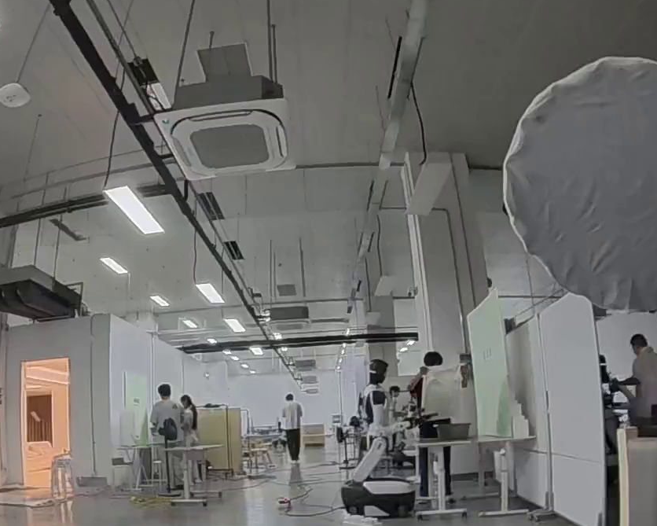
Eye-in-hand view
[INFO] estimated depth of point <267, 60> (m): 5.37
[INFO] nearer the camera, point <325, 410> or point <233, 231>: point <325, 410>
[INFO] point <192, 325> z distance from camera (m): 8.00
[INFO] viewer distance to point <157, 251> (m): 8.02
[INFO] depth at point <558, 347> (m): 3.23
[INFO] point <515, 438> camera range (m): 3.56
[INFO] point <515, 438> to point <157, 251> dist (m): 6.83
